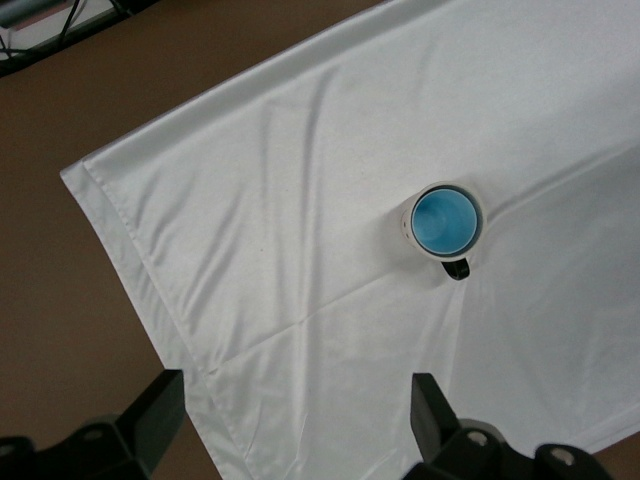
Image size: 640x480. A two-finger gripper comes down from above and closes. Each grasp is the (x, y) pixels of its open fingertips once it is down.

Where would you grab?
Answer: [[398, 245], [420, 229]]

